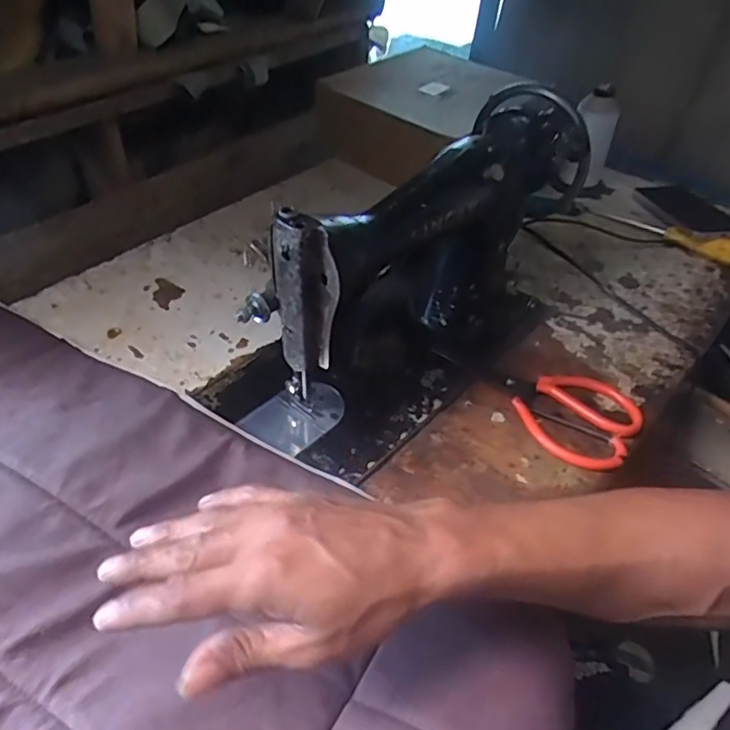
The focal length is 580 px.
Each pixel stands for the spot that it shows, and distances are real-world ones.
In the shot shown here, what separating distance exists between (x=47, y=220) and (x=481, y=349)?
1.869ft

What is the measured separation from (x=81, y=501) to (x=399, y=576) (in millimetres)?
272

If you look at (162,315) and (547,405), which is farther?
(162,315)

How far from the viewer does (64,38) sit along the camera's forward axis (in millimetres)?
759

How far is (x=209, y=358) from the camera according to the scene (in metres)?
0.579

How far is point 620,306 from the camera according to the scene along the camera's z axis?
0.669 metres

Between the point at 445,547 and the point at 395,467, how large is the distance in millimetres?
192

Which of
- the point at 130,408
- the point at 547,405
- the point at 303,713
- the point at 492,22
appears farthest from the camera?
the point at 492,22

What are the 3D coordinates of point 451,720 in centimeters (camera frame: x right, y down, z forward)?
(4.7, 19.5, 32.0)

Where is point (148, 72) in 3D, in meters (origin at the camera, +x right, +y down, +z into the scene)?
(-0.272, -0.367, 0.733)

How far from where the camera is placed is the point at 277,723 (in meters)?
0.335

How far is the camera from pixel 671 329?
2.123 ft

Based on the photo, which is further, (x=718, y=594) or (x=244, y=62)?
(x=244, y=62)

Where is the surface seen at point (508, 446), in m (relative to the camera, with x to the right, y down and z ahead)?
(0.126, 0.072, 0.514)

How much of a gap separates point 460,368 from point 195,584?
0.359m

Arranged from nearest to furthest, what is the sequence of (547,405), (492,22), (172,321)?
(547,405) < (172,321) < (492,22)

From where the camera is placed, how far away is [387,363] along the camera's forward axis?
1.923 feet

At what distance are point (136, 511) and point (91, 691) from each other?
12.4 centimetres

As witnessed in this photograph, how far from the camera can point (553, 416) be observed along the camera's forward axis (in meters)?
0.542

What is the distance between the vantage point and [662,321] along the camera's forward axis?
0.656 meters

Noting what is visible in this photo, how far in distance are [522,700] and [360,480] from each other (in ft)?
0.659

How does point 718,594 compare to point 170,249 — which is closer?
point 718,594

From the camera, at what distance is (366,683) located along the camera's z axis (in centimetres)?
35.3
